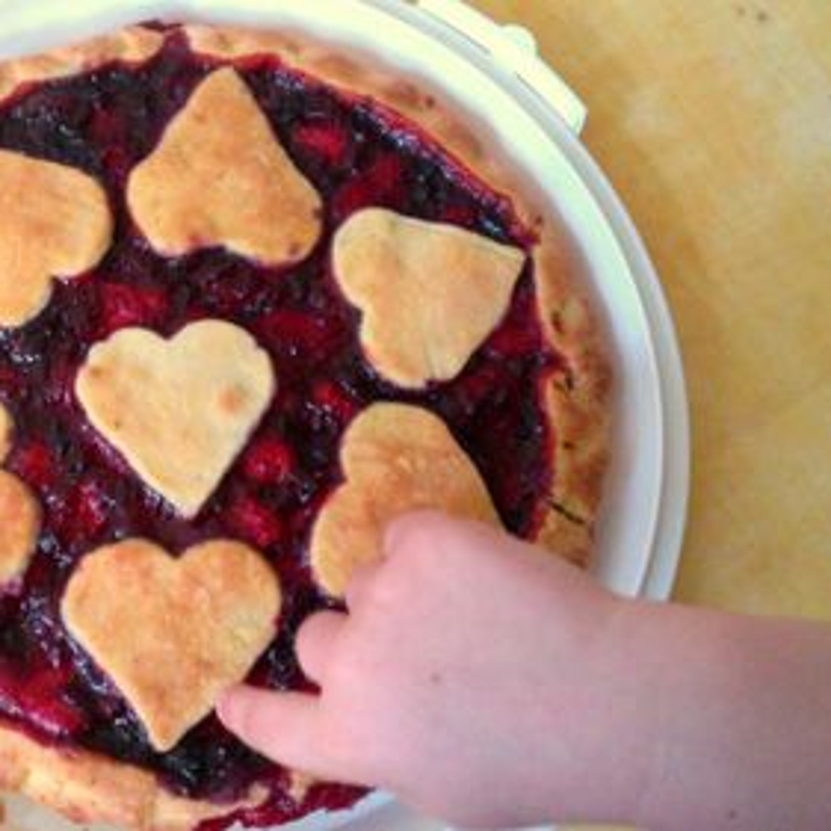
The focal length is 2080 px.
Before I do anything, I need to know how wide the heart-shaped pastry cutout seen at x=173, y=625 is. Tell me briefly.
Around 6.6 cm across.
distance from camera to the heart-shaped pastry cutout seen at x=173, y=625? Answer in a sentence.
It's 66.0 cm away.
